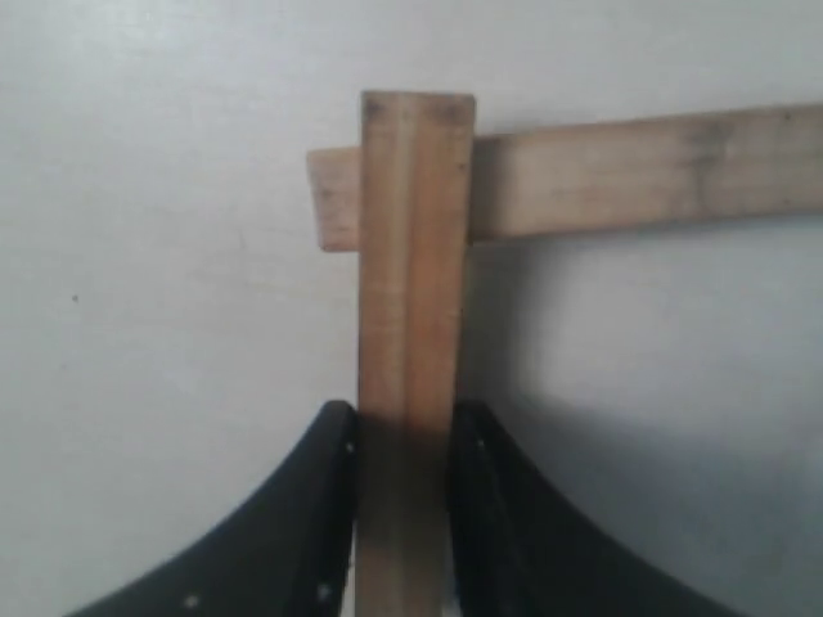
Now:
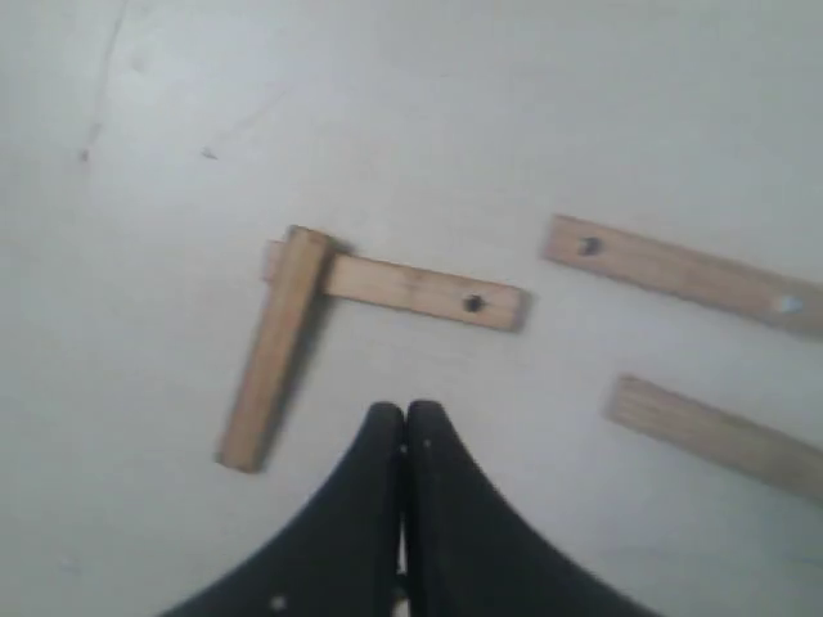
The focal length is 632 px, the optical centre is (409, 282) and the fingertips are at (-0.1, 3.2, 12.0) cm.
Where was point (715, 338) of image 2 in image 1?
out of view
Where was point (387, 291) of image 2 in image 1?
[637, 190]
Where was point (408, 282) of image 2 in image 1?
[688, 153]
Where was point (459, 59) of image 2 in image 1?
out of view
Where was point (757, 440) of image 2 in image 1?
out of view
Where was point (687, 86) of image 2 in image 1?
out of view
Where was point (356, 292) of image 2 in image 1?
[563, 215]
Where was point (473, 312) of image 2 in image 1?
out of view
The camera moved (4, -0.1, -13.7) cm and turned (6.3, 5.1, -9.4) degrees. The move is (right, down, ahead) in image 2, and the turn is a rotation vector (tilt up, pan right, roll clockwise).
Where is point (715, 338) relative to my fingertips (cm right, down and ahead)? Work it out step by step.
Match in image 1: out of view, so can't triangulate
Estimated depth ≈ 24.2 cm
Right of the camera = (x - centre x) * depth / focal length = (715 - 409) * 24.2 / 632 = 11.7 cm
Down from the camera = (y - centre y) * depth / focal length = (338 - 282) * 24.2 / 632 = 2.1 cm
Offset = (right, down, depth) - fingertips = (11.7, 2.1, 24.2) - (-0.1, 3.2, 12.0) = (11.8, -1.1, 12.2) cm
Between the fingers? no
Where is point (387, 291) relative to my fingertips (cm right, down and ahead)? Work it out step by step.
Match in image 1: (637, 190)
Lens distortion: small
Corrected for the turn = (637, 190) rotated by (-6.3, -5.1, 9.4) degrees = (580, 294)
Parallax in x = 580 - 387 = 193 px
Pixels from centre = 580 - 409 = 171 px
Depth = (focal length * move right - pixels from centre * move ahead) / parallax = (632 * 4 - 171 * (-13.7)) / 193 = (2528 - (-2342.7)) / 193 = 4870.7 / 193 = 25.2 cm
Right of the camera = (x - centre x) * depth / focal length = (387 - 409) * 25.2 / 632 = -0.9 cm
Down from the camera = (y - centre y) * depth / focal length = (291 - 282) * 25.2 / 632 = 0.4 cm
Offset = (right, down, depth) - fingertips = (-0.9, 0.4, 25.2) - (-0.1, 3.2, 12.0) = (-0.8, -2.8, 13.2) cm
Between the fingers? no
